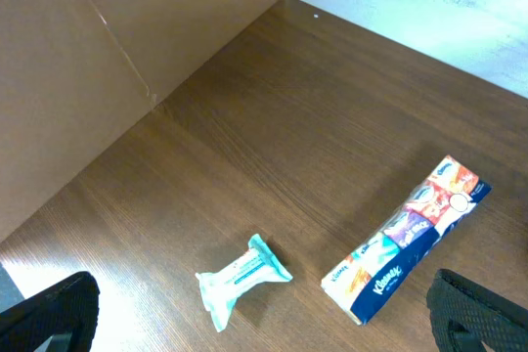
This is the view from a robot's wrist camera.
On a mirror-reversed display of this view, which side of the teal wipes packet @ (256, 268) would the long tissue pack @ (365, 279) show up on, left or right? left
Were the wrist camera rolled upside down about its lens axis, would the long tissue pack @ (365, 279) show up to the left or right of the teal wipes packet @ (256, 268)? left
